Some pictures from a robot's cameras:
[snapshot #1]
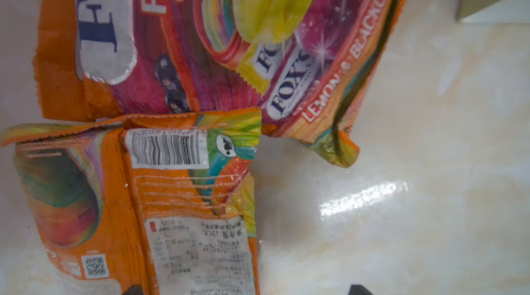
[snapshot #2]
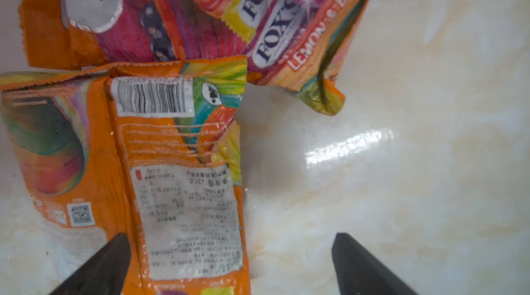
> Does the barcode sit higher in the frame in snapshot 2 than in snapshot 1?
yes
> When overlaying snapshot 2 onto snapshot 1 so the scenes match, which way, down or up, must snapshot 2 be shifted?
down
